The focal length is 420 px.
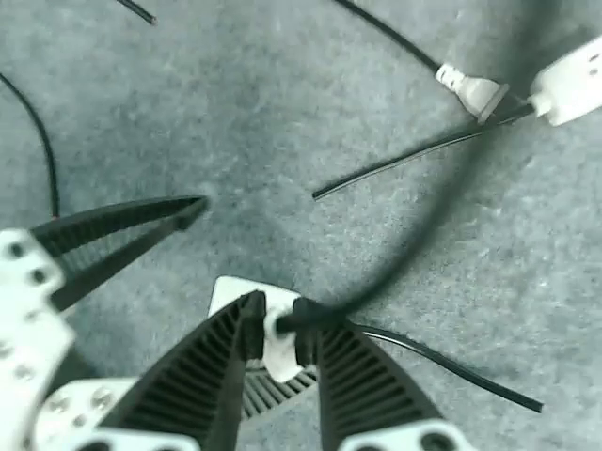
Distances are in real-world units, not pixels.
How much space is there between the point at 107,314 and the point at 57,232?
0.485 ft

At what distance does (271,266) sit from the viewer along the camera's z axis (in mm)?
255

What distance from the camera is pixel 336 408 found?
0.087 m

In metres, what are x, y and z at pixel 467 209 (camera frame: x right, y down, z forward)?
(0.087, -0.009, 0.239)

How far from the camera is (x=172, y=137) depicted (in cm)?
27.5

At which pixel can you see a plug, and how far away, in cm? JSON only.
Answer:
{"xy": [275, 347], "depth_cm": 12.1}

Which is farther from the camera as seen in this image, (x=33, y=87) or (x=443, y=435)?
(x=33, y=87)

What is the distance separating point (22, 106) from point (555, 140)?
34.6 cm

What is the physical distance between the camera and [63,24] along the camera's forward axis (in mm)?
301

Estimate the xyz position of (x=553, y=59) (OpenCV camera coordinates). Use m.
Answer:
(0.138, -0.095, 0.243)

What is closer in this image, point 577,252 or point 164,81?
point 577,252

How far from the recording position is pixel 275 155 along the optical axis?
26.2cm

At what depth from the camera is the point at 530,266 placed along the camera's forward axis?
0.230 meters

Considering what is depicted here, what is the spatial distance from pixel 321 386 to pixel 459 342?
0.162 metres

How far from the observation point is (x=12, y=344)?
0.354 feet

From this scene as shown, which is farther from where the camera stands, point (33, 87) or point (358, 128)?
point (33, 87)

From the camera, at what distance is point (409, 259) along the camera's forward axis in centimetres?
24.2
